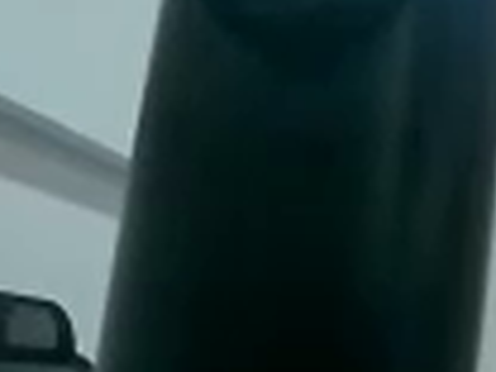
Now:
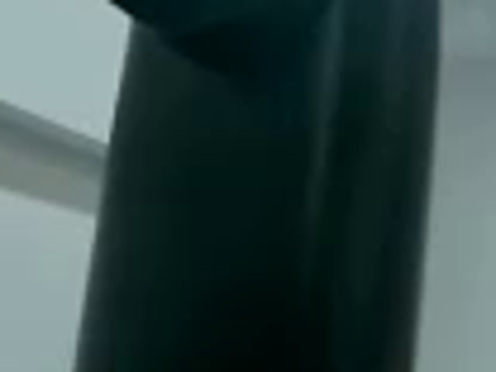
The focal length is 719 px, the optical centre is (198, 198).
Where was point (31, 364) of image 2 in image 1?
out of view
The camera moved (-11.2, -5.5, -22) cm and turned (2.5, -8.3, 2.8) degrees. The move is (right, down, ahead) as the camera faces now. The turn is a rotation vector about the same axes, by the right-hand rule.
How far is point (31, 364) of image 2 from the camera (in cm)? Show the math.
Match in image 1: out of view, so can't triangulate
Estimated depth ≈ 180.1 cm
